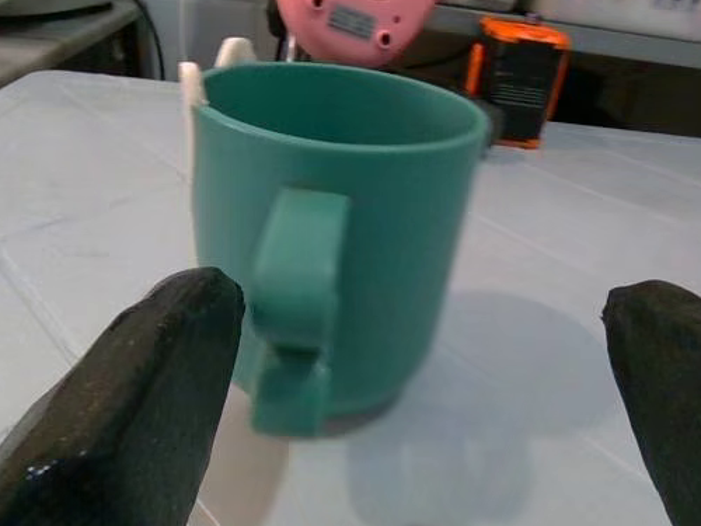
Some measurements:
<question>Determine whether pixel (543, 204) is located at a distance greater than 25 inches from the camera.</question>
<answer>no</answer>
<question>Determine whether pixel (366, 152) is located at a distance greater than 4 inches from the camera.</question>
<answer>yes</answer>
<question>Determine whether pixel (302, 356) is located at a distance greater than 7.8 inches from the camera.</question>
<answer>no</answer>
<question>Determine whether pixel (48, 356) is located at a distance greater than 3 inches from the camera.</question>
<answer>yes</answer>
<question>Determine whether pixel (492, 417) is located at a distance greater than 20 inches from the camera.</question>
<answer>no</answer>
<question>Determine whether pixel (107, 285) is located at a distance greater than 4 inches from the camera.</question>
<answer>yes</answer>
